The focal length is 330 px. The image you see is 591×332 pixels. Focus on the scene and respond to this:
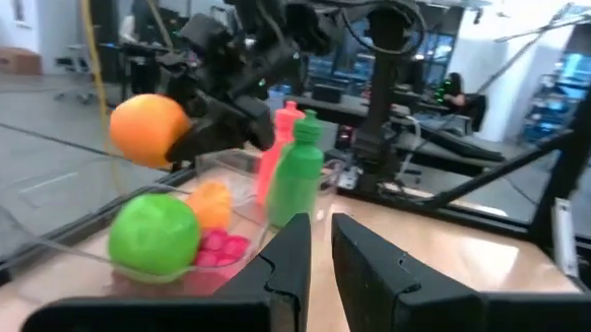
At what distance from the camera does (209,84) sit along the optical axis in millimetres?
353

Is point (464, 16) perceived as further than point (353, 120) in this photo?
Yes

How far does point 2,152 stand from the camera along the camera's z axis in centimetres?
259.9

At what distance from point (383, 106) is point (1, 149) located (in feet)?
10.796

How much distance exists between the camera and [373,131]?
700 millimetres

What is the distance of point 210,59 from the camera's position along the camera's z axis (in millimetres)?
331

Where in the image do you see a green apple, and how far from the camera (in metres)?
(153, 235), 0.274 metres

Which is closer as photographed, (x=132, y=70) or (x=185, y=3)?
(x=132, y=70)

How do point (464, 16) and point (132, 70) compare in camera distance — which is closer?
point (132, 70)

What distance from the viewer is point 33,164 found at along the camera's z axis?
8.193 ft

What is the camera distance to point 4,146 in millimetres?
2712

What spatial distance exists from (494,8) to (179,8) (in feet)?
15.123

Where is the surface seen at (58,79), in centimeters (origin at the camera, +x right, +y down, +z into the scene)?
(-369.3, -134.4, 500.0)

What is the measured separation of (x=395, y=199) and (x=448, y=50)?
5.136 m

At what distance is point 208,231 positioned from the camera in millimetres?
346

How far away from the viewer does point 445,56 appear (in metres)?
5.073

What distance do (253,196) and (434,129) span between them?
89.0 cm

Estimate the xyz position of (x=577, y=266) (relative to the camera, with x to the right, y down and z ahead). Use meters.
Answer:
(0.566, 0.202, 0.665)
